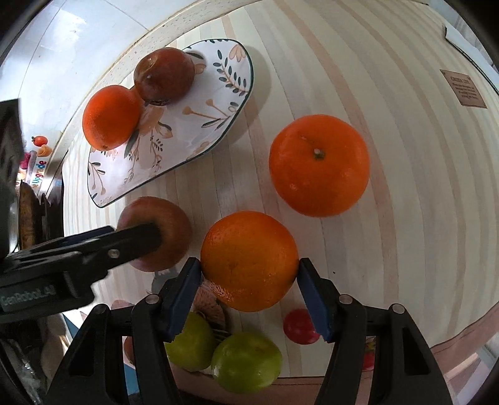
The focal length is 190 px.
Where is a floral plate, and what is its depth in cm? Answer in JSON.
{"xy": [218, 103], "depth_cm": 15.6}
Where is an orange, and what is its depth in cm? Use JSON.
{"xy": [249, 260], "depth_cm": 9.7}
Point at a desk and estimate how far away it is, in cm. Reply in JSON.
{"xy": [390, 156], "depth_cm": 11.2}
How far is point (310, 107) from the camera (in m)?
0.14
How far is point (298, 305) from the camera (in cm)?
13.5
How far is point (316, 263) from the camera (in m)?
0.13
